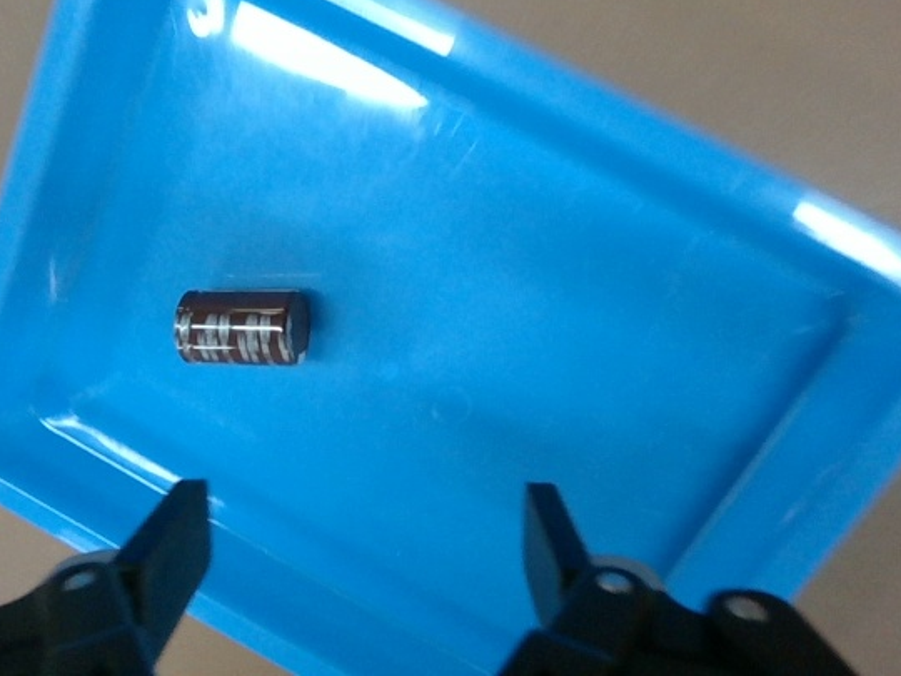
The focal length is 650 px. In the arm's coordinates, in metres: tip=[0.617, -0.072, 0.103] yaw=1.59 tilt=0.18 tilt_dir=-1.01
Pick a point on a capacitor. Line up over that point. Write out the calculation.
Capacitor: at (242, 331)
Spot straight below the gripper: (420, 388)
Offset right in the image ~ -0.060 m
Offset up in the image ~ 0.031 m
Image right, in the arm's axes = (cos(yaw), sin(yaw)) = (cos(1.59), sin(1.59)) = (-0.019, 1.000)
Image up, in the arm's axes = (-sin(yaw), cos(yaw)) = (-1.000, -0.019)
Move = offset right * image right + offset up * image up = -0.060 * (-0.019, 1.000) + 0.031 * (-1.000, -0.019) = (-0.030, -0.061) m
New position = tip + move = (0.617, -0.072) + (-0.030, -0.061) = (0.587, -0.133) m
Length of the move = sqrt((-0.030)**2 + (-0.061)**2) = 0.068 m
Already lined up (within 0.02 m)? 0.068 >= 0.02, so no
